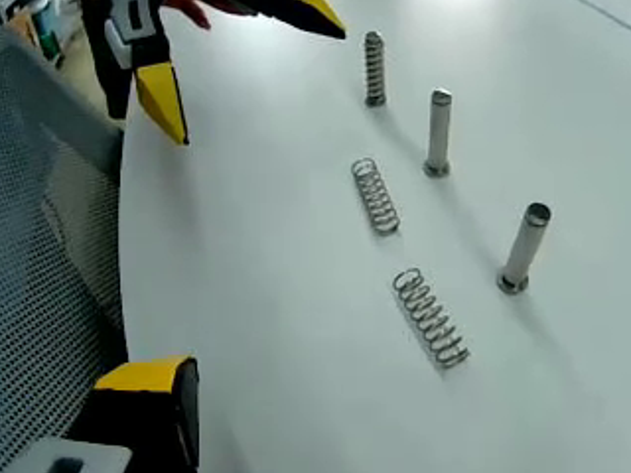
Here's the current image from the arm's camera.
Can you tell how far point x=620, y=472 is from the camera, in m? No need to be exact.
It's roughly 0.13 m from the lens.

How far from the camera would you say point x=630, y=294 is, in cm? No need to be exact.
18 cm.

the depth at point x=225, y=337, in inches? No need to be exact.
Roughly 8 in.

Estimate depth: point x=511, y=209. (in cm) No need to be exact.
Maybe 23 cm.

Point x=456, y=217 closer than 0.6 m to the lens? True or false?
true

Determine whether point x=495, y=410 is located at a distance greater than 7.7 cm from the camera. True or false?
true

